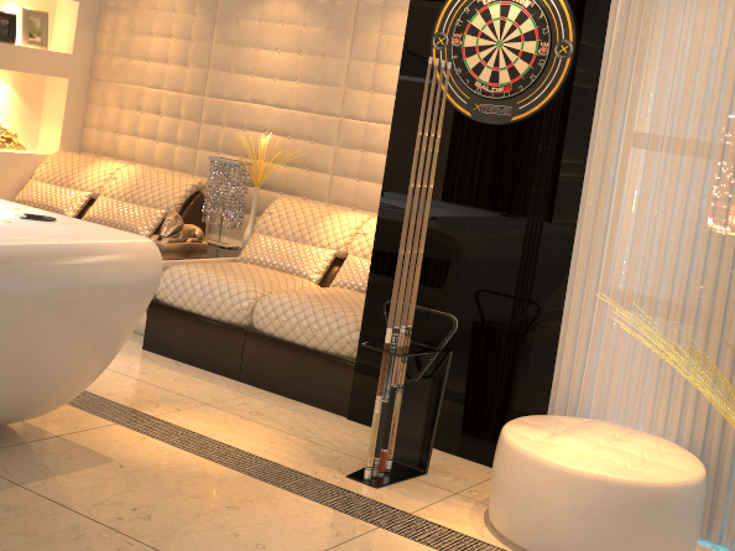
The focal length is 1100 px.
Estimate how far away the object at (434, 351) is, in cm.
428.7
